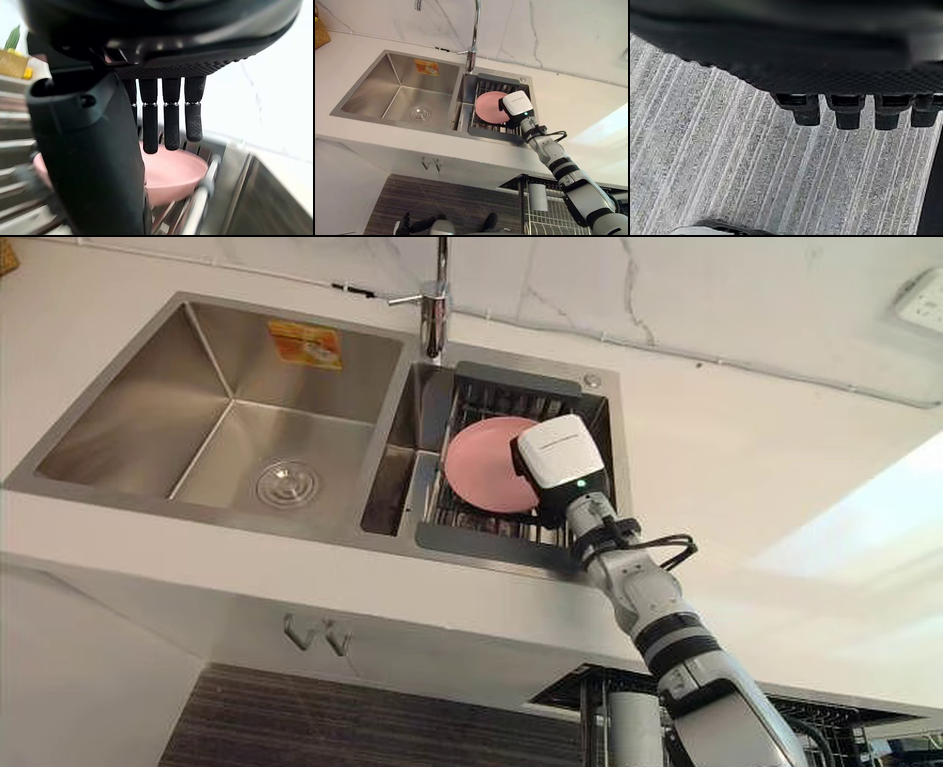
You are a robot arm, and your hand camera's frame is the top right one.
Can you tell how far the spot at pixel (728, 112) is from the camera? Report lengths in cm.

62.4 centimetres from the camera.

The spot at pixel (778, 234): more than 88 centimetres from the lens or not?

no

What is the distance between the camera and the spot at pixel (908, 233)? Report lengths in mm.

Around 560 millimetres.

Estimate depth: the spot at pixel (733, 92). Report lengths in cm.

Looks like 63.6 centimetres.

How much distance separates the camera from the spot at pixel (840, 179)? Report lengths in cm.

Approximately 58.8 centimetres.

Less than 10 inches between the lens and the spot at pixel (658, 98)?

no

